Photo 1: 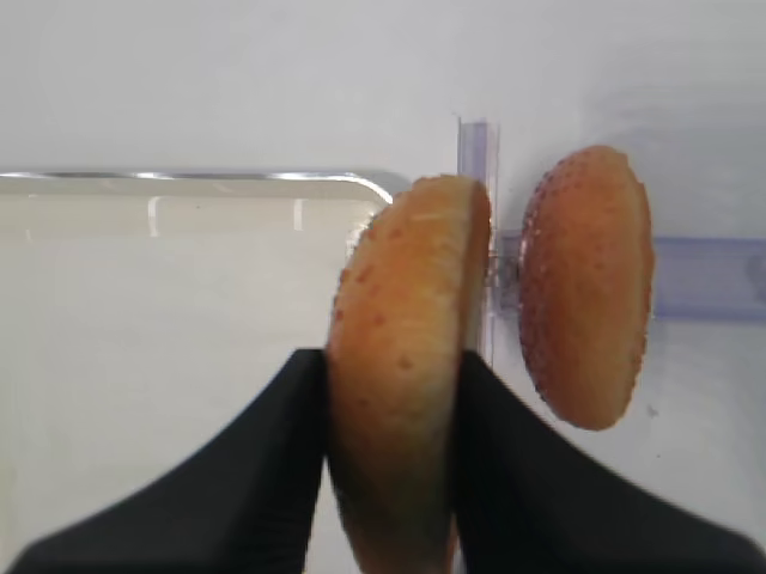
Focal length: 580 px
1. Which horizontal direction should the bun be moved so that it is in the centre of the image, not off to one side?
left
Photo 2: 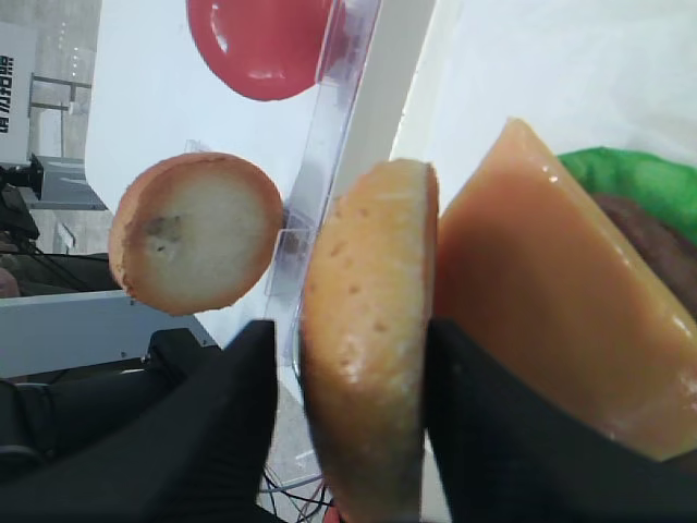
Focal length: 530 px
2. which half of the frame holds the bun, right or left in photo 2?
left
